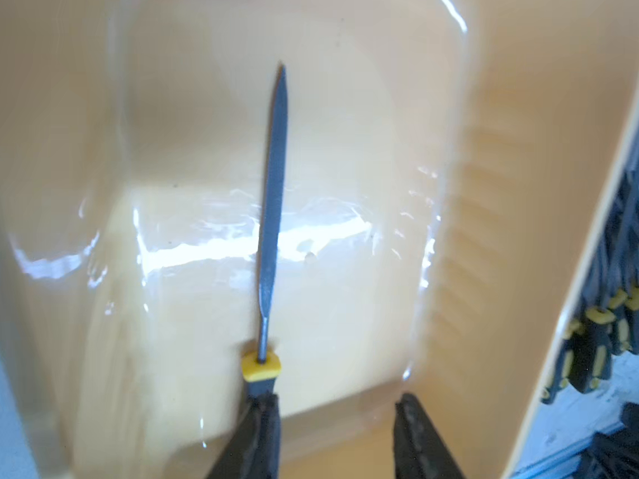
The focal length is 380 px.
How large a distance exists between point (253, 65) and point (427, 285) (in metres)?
0.130

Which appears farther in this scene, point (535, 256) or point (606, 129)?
point (535, 256)

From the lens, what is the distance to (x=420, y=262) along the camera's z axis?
18.8 cm

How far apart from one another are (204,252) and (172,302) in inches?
0.90

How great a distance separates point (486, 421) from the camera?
0.560 feet

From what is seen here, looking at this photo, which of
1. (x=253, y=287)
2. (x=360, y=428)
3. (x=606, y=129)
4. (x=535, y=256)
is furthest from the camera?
(x=360, y=428)

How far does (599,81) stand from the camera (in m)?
0.107

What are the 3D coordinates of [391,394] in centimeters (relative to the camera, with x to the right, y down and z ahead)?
(4.1, 8.1, 21.8)

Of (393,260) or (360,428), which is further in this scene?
(360,428)

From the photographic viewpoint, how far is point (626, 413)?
383mm

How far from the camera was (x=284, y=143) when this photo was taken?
13.9 cm

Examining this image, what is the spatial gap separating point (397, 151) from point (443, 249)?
55mm

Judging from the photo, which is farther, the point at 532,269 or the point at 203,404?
the point at 203,404

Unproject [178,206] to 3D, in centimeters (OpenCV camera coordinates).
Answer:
(-5.0, -1.2, 13.7)

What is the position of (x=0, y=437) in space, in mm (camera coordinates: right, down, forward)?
(-120, 69, 156)

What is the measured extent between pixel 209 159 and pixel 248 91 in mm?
26

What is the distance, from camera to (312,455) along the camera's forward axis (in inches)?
8.21

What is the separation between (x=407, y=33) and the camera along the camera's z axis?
13.7 cm

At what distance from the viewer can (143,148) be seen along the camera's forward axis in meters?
0.125

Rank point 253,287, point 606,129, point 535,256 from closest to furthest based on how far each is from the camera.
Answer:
1. point 606,129
2. point 535,256
3. point 253,287

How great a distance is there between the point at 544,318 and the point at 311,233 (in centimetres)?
9.6

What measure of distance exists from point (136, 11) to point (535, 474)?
1.487ft

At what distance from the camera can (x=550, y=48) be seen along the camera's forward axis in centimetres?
11.7
